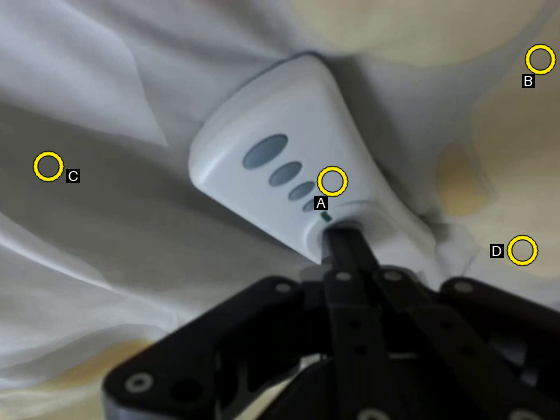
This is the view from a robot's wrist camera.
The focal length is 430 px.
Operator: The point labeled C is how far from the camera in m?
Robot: That's 0.155 metres.
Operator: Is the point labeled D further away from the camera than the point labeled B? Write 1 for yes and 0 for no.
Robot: 1
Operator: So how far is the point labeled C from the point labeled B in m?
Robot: Around 0.168 metres.
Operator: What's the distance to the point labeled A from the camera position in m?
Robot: It's 0.149 metres away.
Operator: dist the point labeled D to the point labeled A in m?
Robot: About 0.117 metres, straight-line.
